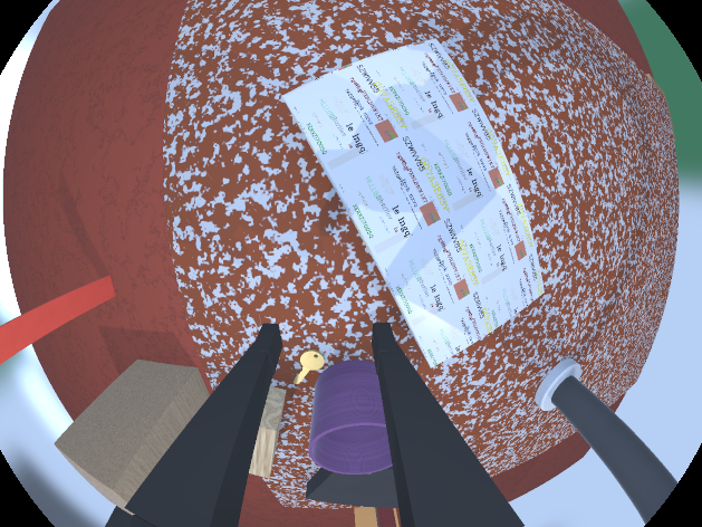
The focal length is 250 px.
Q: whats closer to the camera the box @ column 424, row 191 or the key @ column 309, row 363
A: box
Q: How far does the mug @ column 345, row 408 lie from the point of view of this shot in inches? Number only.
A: 6.3
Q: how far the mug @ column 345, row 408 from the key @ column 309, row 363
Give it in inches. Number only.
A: 2.6
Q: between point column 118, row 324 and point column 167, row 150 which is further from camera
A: point column 118, row 324
